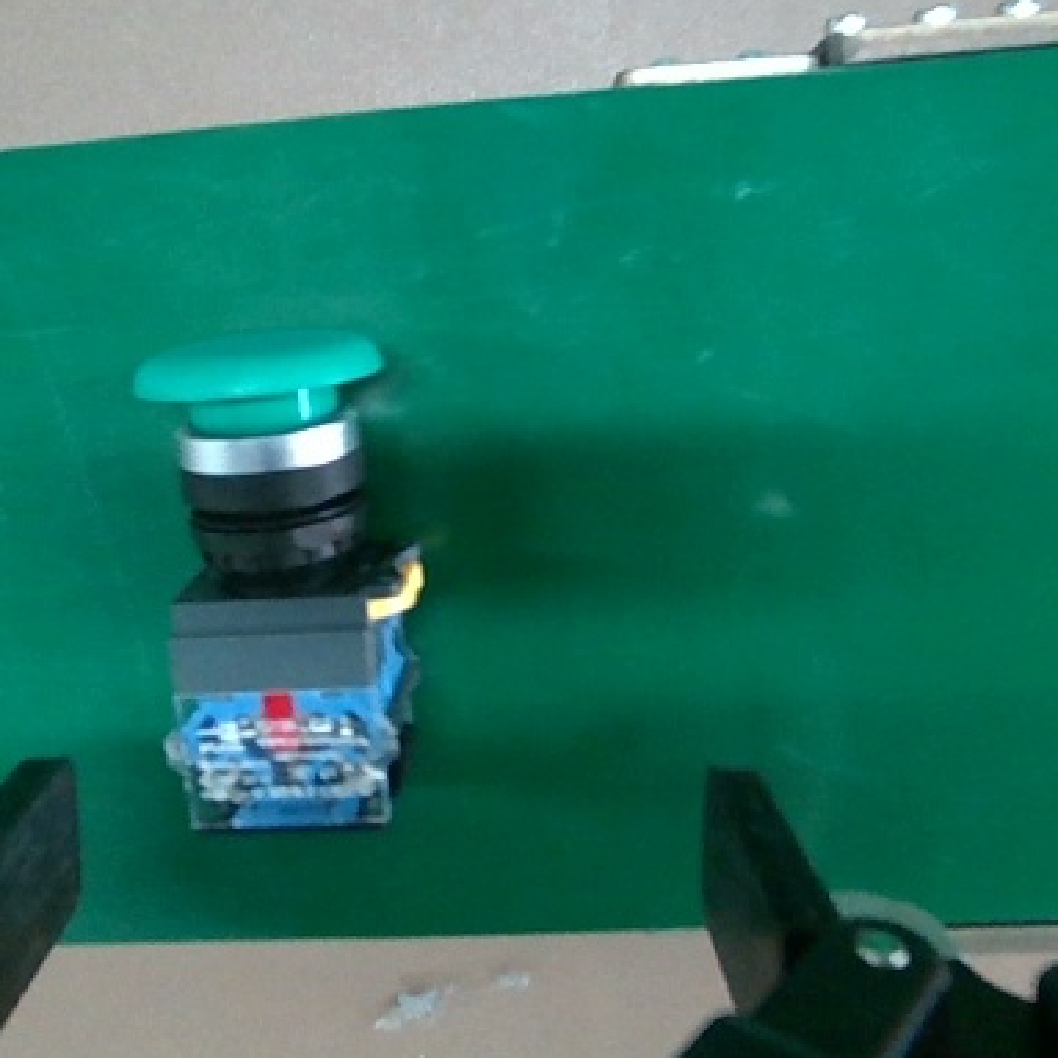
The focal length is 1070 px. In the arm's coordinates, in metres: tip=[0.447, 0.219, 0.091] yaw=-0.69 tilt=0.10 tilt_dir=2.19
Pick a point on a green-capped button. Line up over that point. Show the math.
Green-capped button: pixel (247, 385)
Going straight down, the gripper lands at: (407, 775)
Error right in the image ≈ -0.023 m
Error up in the image ≈ 0.063 m
Image right, in the arm's axes = (cos(yaw), sin(yaw)) = (cos(-0.69), sin(-0.69)) = (0.771, -0.637)
Image up, in the arm's axes = (-sin(yaw), cos(yaw)) = (0.637, 0.771)
Move = error right × image right + error up × image up = -0.023 × (0.771, -0.637) + 0.063 × (0.637, 0.771) = (0.022, 0.063) m
New position = tip + move = (0.447, 0.219) + (0.022, 0.063) = (0.469, 0.282) m
Length of the move = √(0.022² + 0.063²) = 0.067 m
Lined up before the move (within 0.02 m)? 0.067 ≥ 0.02, so no
